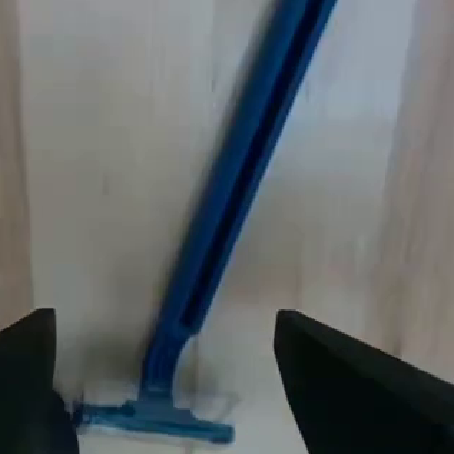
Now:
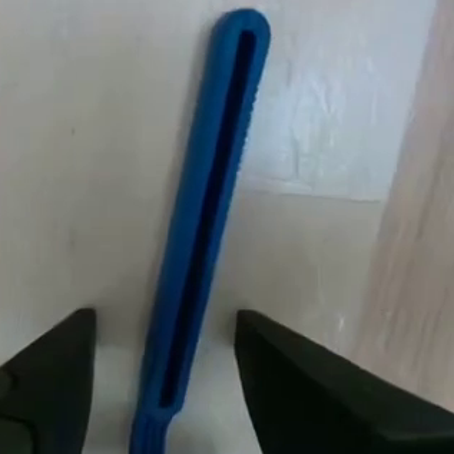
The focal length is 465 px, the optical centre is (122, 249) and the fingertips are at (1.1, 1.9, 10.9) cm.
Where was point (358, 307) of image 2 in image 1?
[372, 226]
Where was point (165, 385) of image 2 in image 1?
[188, 305]
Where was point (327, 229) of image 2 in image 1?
[345, 152]
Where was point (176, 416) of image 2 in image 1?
[194, 337]
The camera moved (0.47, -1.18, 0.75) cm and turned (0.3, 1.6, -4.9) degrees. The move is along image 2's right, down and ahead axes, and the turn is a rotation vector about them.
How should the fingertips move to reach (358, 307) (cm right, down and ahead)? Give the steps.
Same point in image 1: (372, 226)
Lens distortion: small
With the camera's turn undone = (372, 226) rotated by (-0.3, -1.6, 4.9) degrees = (356, 249)
Shift in y = 249 − 307 = -58 px
Pixels from centre = 249 − 249 = 0 px
Depth = (focal length × move down − pixels from centre × move ahead) / shift = (465 × (-1.18) − 0 × 0.75) / (-58) = (-548.7 − 0) / (-58) = -548.7 / (-58) = 9.5 cm
Right of the camera = (x − centre x) × depth / focal length = (358 − 122) × 9.5 / 465 = 4.8 cm
Down from the camera = (y − centre y) × depth / focal length = (307 − 249) × 9.5 / 465 = 1.2 cm
Offset = (right, down, depth) − fingertips = (4.8, 1.2, 9.5) − (1.1, 1.9, 10.9) = (3.7, -0.7, -1.4) cm
Between the fingers? maybe
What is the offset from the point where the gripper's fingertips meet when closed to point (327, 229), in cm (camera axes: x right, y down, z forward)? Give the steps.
Same point in image 1: (345, 152)
Lens distortion: small
With the camera's turn undone = (345, 152) rotated by (-0.3, -1.6, 4.9) degrees = (336, 174)
Shift in y = 174 − 229 = -55 px
Pixels from centre = 174 − 249 = -75 px
Depth = (focal length × move down − pixels from centre × move ahead) / shift = (465 × (-1.18) − (-75) × 0.75) / (-55) = (-548.7 − (-56.25)) / (-55) = -492.45 / (-55) = 9.0 cm
Right of the camera = (x − centre x) × depth / focal length = (327 − 122) × 9.0 / 465 = 4.0 cm
Down from the camera = (y − centre y) × depth / focal length = (229 − 249) × 9.0 / 465 = -0.4 cm
Offset = (right, down, depth) − fingertips = (4.0, -0.4, 9.0) − (1.1, 1.9, 10.9) = (2.9, -2.3, -1.9) cm
Between the fingers? no
